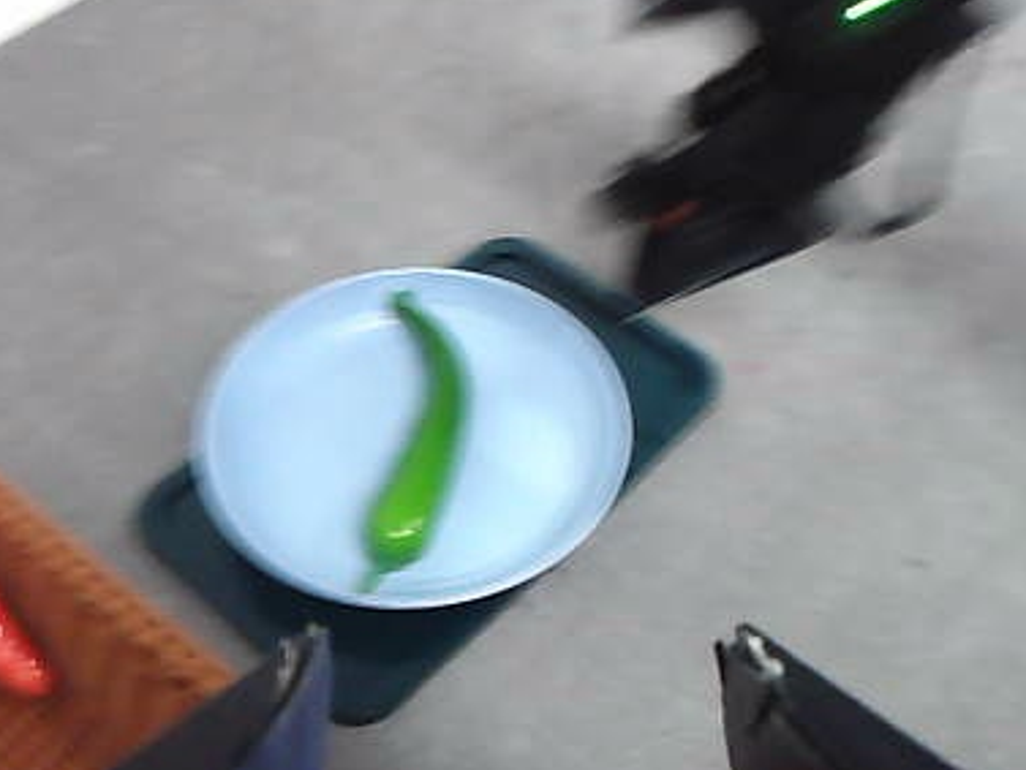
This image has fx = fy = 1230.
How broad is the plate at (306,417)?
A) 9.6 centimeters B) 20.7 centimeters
B
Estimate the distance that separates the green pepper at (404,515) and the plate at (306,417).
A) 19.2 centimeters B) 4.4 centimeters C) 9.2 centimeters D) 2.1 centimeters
C
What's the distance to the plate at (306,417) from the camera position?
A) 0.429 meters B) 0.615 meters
B
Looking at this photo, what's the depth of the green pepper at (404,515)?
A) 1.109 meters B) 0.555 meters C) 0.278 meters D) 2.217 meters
B
